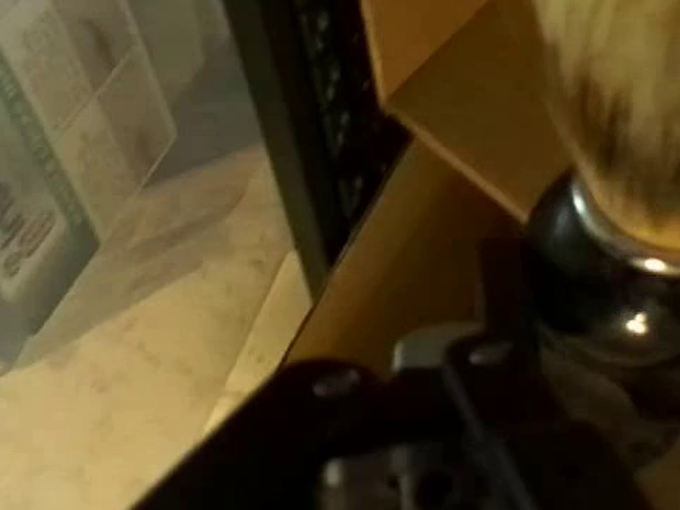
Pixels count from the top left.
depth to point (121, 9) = 37.5 cm
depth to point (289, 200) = 36.8 cm
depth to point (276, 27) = 31.1 cm
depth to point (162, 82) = 41.3 cm
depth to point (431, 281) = 39.2 cm
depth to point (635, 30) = 12.4 cm
